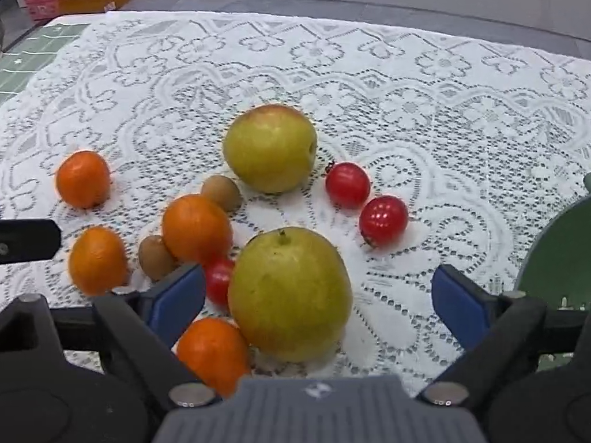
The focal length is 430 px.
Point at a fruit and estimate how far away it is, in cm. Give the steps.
Position in the image: (289, 296)
Endpoints: (233, 271), (349, 316)
Size in the image = √((349 − 233)² + (316 − 271)²) = 124 px
Actual size ≈ 6.1 cm
Depth = focal length × actual size / size in the image = 430 × 6.1 / 124 = 21.2 cm
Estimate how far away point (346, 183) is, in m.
0.294
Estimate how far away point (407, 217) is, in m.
0.277
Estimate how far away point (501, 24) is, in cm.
141.8
